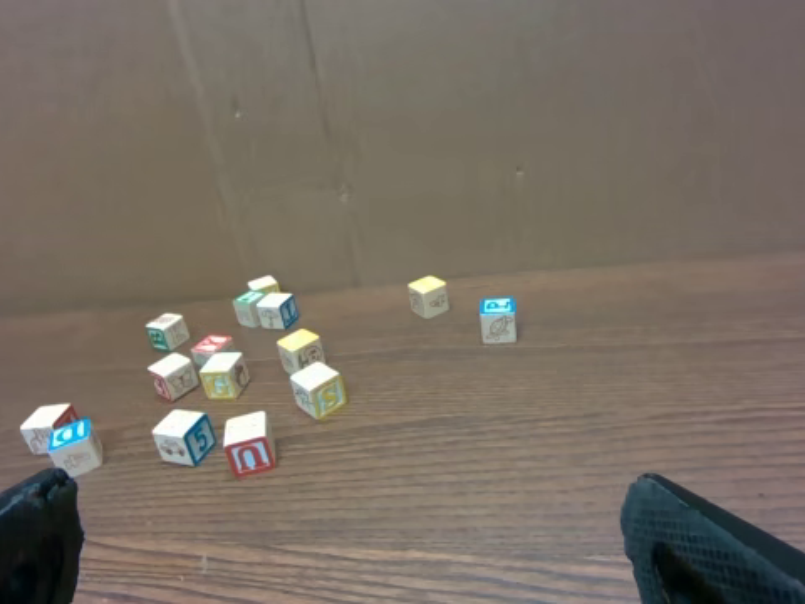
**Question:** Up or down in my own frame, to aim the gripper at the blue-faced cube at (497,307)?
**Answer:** down

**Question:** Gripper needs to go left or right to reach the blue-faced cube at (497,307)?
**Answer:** right

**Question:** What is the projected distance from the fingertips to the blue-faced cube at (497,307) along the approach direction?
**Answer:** around 36.0 cm

